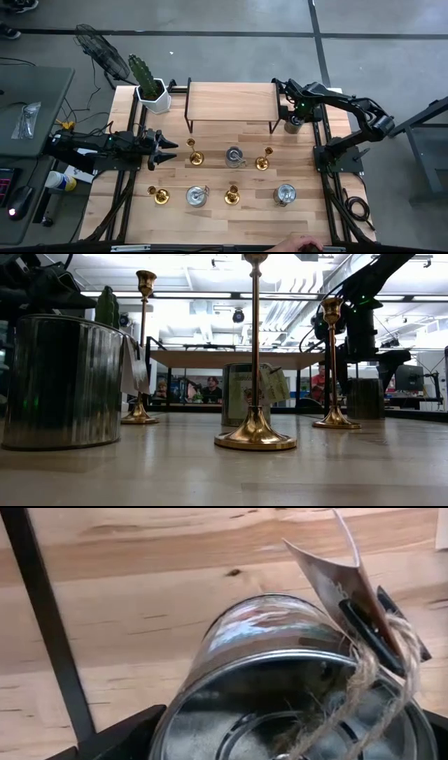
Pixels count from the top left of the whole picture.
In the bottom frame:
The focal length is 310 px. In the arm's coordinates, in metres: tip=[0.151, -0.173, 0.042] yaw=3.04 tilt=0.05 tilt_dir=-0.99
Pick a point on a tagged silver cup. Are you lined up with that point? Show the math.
Tagged silver cup: at (292, 729)
Spot straight below the gripper: (289, 717)
Error right in the picture ~ -0.001 m
Error up in the picture ~ 0.009 m (measured parallel to the ground, though from here the point appears below the landing spot)
Picture right, in the arm's axes = (cos(yaw), sin(yaw)) = (cos(3.04), sin(3.04)) = (-0.995, 0.101)
Picture up, in the arm's axes = (-sin(yaw), cos(yaw)) = (-0.101, -0.995)
Move = error right * picture right + error up * picture up = -0.001 * (-0.995, 0.101) + 0.009 * (-0.101, -0.995) = (0.000, -0.009) m
New position = tip + move = (0.151, -0.173) + (0.000, -0.009) = (0.151, -0.182) m
Distance to move = sqrt(0.000**2 + (-0.009)**2) = 0.009 m
Lined up (within 0.02 m)? 0.009 < 0.02, so yes
